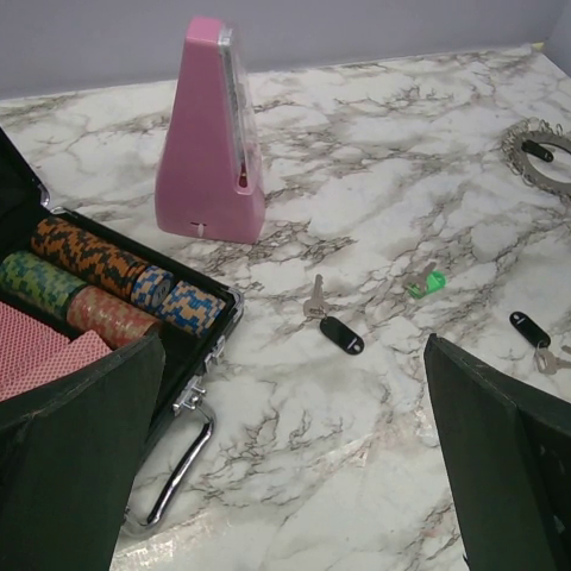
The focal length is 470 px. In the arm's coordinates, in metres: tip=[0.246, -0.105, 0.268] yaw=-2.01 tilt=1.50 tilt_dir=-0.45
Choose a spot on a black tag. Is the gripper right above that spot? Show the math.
Black tag: at (334, 330)
Going straight down, the gripper lands at: (256, 510)
Offset right in the image ≈ 0.063 m
Offset up in the image ≈ 0.161 m
Image right, in the arm's axes = (cos(yaw), sin(yaw)) = (cos(-2.01), sin(-2.01)) = (-0.425, -0.905)
Image up, in the arm's axes = (-sin(yaw), cos(yaw)) = (0.905, -0.425)
Move = offset right · image right + offset up · image up = 0.063 · (-0.425, -0.905) + 0.161 · (0.905, -0.425) = (0.119, -0.125) m
New position = tip + move = (0.246, -0.105) + (0.119, -0.125) = (0.365, -0.230) m
Distance to move = √(0.119² + (-0.125)²) = 0.173 m
Lined up (within 0.02 m)? 0.173 ≥ 0.02, so no
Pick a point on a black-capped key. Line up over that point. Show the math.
Black-capped key: at (521, 321)
Going straight down, the gripper lands at: (256, 510)
Offset right in the image ≈ 0.265 m
Offset up in the image ≈ 0.189 m
Image right, in the arm's axes = (cos(yaw), sin(yaw)) = (cos(-2.01), sin(-2.01)) = (-0.425, -0.905)
Image up, in the arm's axes = (-sin(yaw), cos(yaw)) = (0.905, -0.425)
Move = offset right · image right + offset up · image up = 0.265 · (-0.425, -0.905) + 0.189 · (0.905, -0.425) = (0.058, -0.320) m
New position = tip + move = (0.246, -0.105) + (0.058, -0.320) = (0.304, -0.425) m
Distance to move = √(0.058² + (-0.320)²) = 0.325 m
Already lined up (within 0.02 m)? 0.325 ≥ 0.02, so no
